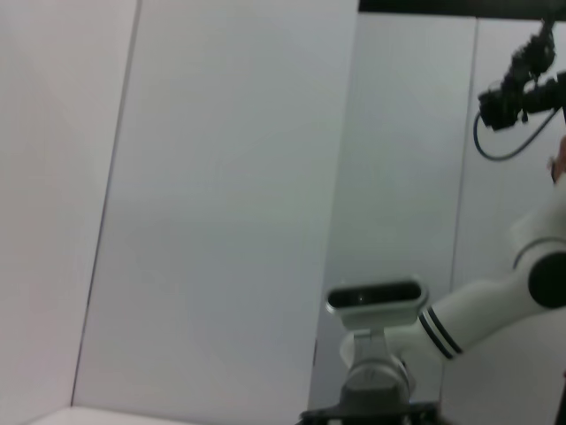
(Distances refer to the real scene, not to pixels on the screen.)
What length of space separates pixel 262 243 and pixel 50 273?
0.331 meters

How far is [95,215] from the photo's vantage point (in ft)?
3.013

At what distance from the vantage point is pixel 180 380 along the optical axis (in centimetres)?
89.1

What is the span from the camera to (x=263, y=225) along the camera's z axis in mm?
918

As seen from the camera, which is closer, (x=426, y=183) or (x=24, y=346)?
(x=24, y=346)

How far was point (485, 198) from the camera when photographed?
4.663ft

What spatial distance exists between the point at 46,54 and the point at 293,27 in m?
0.434

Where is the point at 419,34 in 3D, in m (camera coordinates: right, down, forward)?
(0.412, -0.520, 1.569)

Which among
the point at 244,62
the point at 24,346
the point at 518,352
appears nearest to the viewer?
the point at 24,346

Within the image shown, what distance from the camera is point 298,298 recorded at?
0.893 meters

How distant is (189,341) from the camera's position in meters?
0.900

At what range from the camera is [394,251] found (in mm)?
1424

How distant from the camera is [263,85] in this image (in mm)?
962

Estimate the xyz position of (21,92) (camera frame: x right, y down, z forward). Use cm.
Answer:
(-32.6, -15.6, 69.4)

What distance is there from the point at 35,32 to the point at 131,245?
0.372 m

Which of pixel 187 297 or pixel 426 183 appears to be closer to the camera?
pixel 187 297

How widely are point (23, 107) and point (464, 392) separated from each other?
1.168m

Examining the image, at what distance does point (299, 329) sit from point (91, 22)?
58.8 cm

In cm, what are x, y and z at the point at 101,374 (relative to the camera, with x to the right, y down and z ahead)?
(-29.1, 26.4, 90.1)

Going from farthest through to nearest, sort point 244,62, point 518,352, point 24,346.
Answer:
point 518,352 → point 244,62 → point 24,346

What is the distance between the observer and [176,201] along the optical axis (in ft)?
3.082

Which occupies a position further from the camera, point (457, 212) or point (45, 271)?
point (457, 212)

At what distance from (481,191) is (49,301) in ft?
3.561
